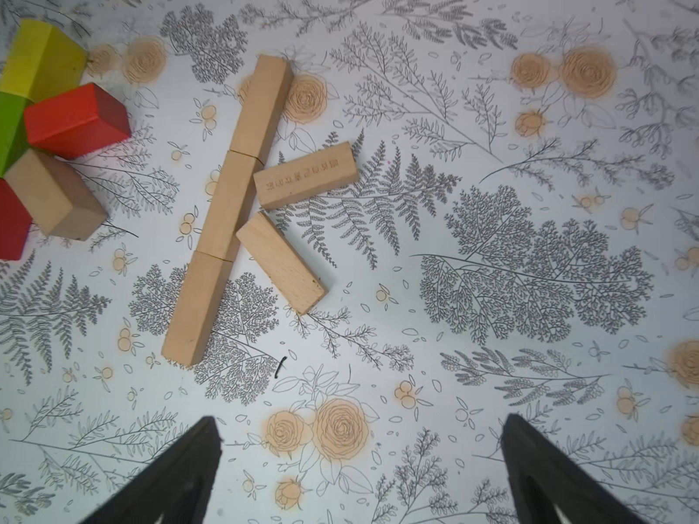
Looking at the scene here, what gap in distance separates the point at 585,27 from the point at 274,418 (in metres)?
0.360

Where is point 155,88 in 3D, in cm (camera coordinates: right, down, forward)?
(-16.6, -13.9, 25.6)

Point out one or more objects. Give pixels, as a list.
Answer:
- green block [1,131]

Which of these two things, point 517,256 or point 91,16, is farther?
point 91,16

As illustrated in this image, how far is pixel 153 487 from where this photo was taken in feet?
0.220

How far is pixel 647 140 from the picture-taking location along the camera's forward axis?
8.11 inches

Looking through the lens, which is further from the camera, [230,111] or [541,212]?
[230,111]

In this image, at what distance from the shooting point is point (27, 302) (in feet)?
0.813

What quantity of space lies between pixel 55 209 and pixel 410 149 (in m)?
0.267

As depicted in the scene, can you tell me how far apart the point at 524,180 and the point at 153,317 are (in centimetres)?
30.0

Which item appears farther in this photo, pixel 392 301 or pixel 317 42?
pixel 317 42

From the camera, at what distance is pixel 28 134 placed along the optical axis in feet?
0.756

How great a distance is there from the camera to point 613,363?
193mm

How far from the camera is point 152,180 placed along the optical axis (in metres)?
0.247

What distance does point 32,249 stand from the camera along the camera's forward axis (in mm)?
253

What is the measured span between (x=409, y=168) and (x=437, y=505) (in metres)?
0.223

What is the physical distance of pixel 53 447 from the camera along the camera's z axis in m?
0.232

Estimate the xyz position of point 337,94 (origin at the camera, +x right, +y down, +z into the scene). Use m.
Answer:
(-0.009, -0.126, 0.237)
